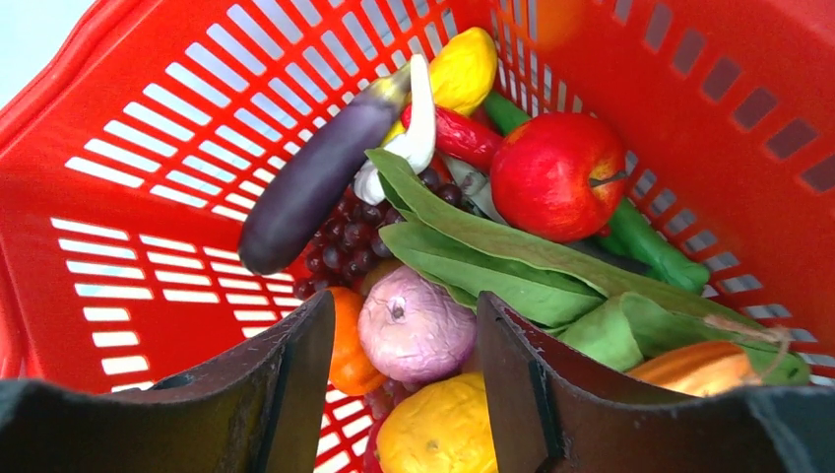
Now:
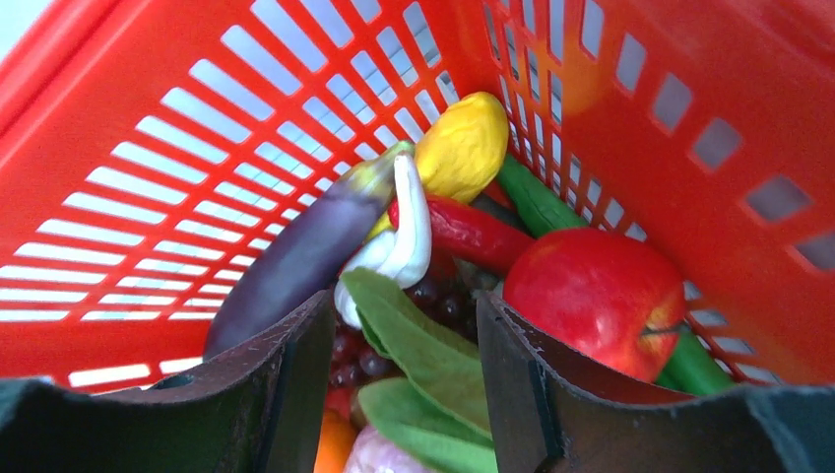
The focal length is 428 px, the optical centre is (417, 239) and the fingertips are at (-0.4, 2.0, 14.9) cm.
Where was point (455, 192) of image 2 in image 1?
[454, 107]
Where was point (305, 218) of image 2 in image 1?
[333, 121]
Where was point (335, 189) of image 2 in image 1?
[359, 98]
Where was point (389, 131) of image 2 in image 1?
[386, 68]
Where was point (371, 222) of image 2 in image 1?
[387, 126]
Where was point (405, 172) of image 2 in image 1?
[421, 74]
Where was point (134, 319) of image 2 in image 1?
[184, 203]
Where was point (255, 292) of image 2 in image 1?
[289, 183]
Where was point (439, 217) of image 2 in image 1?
[442, 120]
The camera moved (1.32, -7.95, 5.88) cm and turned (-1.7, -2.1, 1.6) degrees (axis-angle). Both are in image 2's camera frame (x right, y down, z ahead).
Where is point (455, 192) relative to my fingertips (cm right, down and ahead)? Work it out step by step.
Match in image 1: (454, 107)
Lens distortion: small
With the camera's turn undone = (454, 107) rotated by (1.7, 2.1, -1.6) degrees = (466, 91)
Disparity in y = 91 - 192 = -101 px
Pixels from centre = 91 - 239 = -148 px
Depth = (focal length · move down - pixels from centre · move ahead) / disparity = (428 · (-7.95) - (-148) · 5.88) / (-101) = (-3402.6 - (-870.24)) / (-101) = -2532.36 / (-101) = 25.1 cm
Right of the camera = (x - centre x) · depth / focal length = (455 - 417) · 25.1 / 428 = 2.2 cm
Down from the camera = (y - centre y) · depth / focal length = (192 - 239) · 25.1 / 428 = -2.8 cm
Offset = (right, down, depth) - fingertips = (2.2, -2.8, 25.1) - (-0.4, 2.0, 14.9) = (2.6, -4.8, 10.2) cm
Between the fingers? no
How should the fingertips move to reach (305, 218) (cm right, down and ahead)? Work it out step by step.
Match in image 1: (333, 121)
Lens distortion: small
With the camera's turn undone = (333, 121) rotated by (1.7, 2.1, -1.6) degrees = (345, 110)
Disparity in y = 110 - 218 = -108 px
Pixels from centre = 110 - 239 = -129 px
Depth = (focal length · move down - pixels from centre · move ahead) / disparity = (428 · (-7.95) - (-129) · 5.88) / (-108) = (-3402.6 - (-758.52)) / (-108) = -2644.08 / (-108) = 24.5 cm
Right of the camera = (x - centre x) · depth / focal length = (305 - 417) · 24.5 / 428 = -6.4 cm
Down from the camera = (y - centre y) · depth / focal length = (218 - 239) · 24.5 / 428 = -1.2 cm
Offset = (right, down, depth) - fingertips = (-6.4, -1.2, 24.5) - (-0.4, 2.0, 14.9) = (-6.0, -3.2, 9.6) cm
Between the fingers? no
